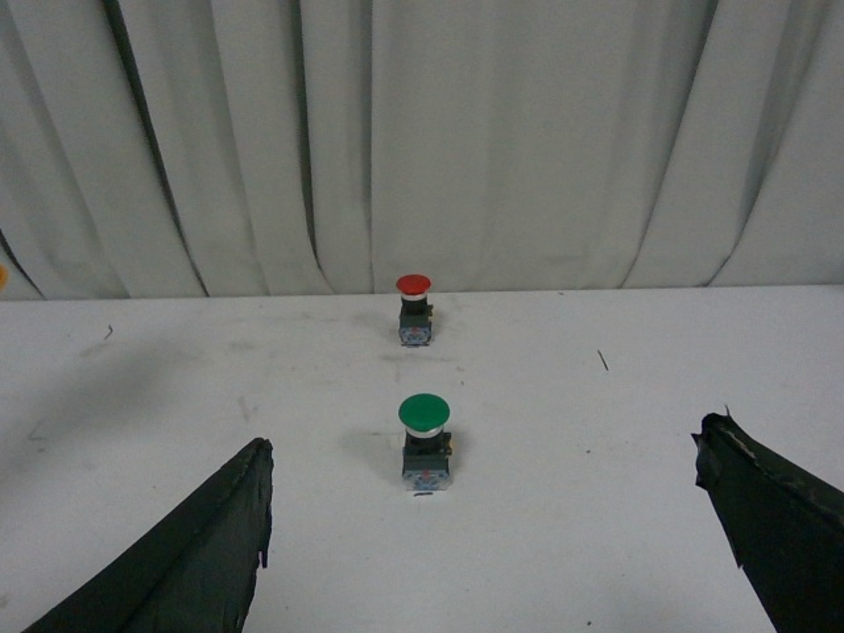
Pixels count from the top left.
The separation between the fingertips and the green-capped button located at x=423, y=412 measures 29.4 centimeters.
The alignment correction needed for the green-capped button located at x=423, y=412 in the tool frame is 0.8 centimeters left and 18.4 centimeters down.
